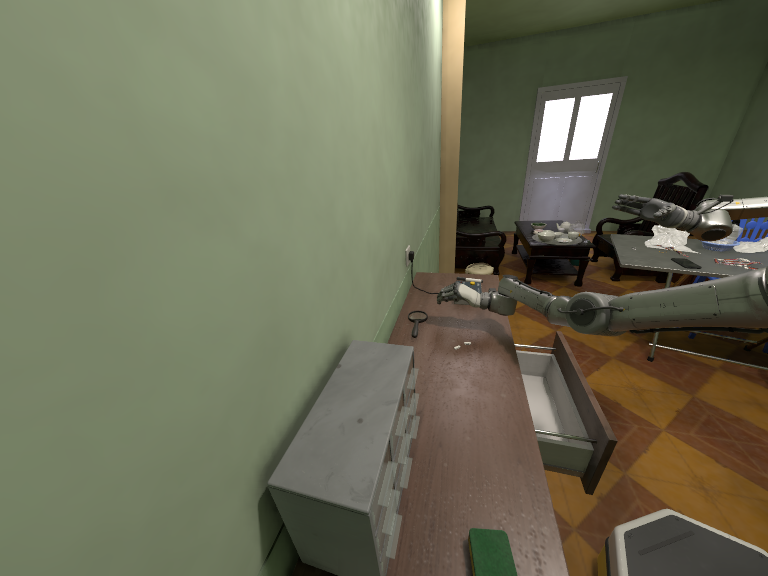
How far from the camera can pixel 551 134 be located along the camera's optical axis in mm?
4207

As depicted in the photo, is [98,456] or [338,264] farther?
[338,264]

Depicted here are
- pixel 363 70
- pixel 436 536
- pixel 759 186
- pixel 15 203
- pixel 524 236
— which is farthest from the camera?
pixel 759 186

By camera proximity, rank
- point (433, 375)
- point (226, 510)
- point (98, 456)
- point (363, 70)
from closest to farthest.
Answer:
point (98, 456), point (226, 510), point (363, 70), point (433, 375)

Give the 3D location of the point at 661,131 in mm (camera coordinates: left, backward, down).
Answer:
(-3991, -3901, -2251)

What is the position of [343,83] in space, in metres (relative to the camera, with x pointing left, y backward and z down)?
(0.087, -0.580, -0.437)

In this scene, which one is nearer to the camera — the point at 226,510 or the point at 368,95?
the point at 226,510

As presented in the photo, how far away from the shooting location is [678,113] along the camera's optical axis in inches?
148.65

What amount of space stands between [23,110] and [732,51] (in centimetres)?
631.6

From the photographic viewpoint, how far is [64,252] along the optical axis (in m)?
0.186

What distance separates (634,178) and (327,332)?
5709 mm

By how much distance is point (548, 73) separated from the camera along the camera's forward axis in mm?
3946

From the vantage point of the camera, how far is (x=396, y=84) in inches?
39.06

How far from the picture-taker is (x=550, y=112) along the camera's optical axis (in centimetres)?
409.5

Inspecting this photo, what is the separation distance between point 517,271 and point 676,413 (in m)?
2.090

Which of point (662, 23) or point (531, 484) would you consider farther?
point (662, 23)

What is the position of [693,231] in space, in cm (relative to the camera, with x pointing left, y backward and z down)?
(-97.9, -85.8, -17.9)

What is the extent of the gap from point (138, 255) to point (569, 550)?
1.629 m

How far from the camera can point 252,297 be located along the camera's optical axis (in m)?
0.357

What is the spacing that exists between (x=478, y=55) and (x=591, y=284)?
3714 millimetres

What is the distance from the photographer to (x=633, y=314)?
21.88 inches

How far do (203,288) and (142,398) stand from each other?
111mm

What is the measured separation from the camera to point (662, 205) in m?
0.880
